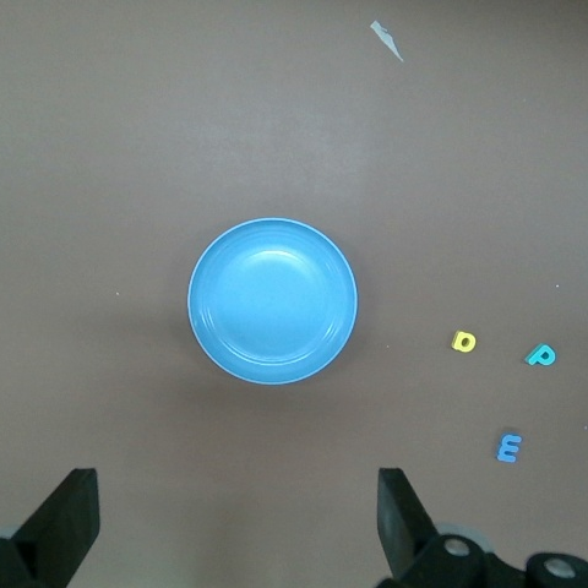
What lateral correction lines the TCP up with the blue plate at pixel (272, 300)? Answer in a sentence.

The side offset from the fingertips to the blue plate at pixel (272, 300) works out to 1.3 cm to the right.

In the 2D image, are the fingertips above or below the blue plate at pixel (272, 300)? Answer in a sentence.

The fingertips appear below the blue plate at pixel (272, 300) in the 2D image.

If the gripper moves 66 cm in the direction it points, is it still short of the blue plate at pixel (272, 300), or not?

no

